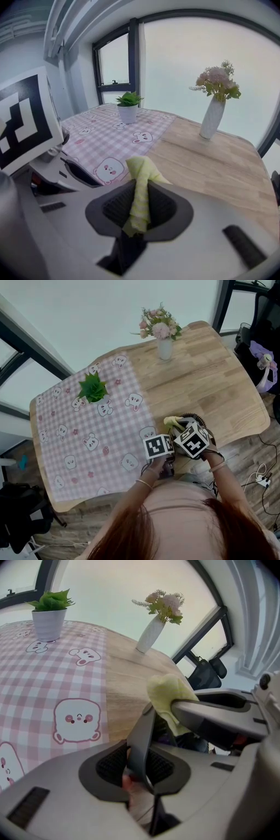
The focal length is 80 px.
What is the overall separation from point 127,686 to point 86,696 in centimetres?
10.5

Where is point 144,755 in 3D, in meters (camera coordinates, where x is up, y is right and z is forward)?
(-0.060, 0.005, 0.080)

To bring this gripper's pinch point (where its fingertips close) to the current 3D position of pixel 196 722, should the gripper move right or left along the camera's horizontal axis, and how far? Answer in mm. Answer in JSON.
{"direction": "right", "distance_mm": 58}

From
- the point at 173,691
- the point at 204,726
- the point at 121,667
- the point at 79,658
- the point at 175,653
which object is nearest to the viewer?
the point at 204,726

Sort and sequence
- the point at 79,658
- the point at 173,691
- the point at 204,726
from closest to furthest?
the point at 204,726 < the point at 173,691 < the point at 79,658

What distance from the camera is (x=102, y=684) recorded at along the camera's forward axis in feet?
0.56

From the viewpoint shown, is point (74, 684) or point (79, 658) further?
point (79, 658)

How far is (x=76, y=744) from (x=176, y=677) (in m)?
0.16

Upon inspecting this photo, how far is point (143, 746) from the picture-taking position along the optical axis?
8.9 centimetres

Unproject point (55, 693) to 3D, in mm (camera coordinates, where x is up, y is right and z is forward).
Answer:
(13, -148, 104)

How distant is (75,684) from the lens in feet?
0.44

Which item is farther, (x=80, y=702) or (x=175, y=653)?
(x=175, y=653)

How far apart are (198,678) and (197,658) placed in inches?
18.49

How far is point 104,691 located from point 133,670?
0.14 metres

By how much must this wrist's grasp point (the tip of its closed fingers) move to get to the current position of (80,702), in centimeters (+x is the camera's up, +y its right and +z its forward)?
(5.0, -10.3, 1.6)

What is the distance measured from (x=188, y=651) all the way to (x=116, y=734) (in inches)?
54.87

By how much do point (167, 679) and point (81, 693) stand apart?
148mm

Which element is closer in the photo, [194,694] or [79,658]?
[194,694]

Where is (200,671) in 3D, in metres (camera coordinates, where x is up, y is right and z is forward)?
(0.410, 0.883, 1.025)

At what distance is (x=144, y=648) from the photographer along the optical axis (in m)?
0.38

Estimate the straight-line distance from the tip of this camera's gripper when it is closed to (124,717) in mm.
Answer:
61

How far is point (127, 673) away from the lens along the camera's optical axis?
0.779 feet

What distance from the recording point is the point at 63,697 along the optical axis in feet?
0.36

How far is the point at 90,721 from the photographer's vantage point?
0.12 m

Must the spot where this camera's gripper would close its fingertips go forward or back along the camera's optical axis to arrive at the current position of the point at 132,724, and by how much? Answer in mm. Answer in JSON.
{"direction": "forward", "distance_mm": 51}

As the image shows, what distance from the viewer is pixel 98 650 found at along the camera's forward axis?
225 millimetres

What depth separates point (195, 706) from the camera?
0.08m
